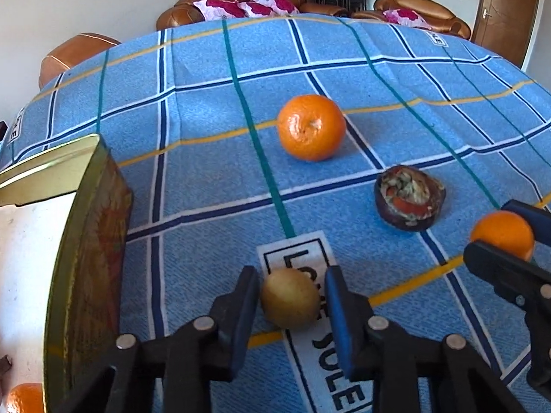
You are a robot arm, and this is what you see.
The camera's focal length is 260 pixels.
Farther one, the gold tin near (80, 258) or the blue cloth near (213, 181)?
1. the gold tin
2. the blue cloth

2

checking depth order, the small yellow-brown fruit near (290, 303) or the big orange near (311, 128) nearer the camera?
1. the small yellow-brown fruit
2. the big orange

1

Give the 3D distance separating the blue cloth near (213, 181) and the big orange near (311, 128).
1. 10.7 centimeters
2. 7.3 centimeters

2

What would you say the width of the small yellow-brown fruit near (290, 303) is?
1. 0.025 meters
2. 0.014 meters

1

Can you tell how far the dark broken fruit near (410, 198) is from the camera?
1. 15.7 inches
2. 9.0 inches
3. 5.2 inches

3

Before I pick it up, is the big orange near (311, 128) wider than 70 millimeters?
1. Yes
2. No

2

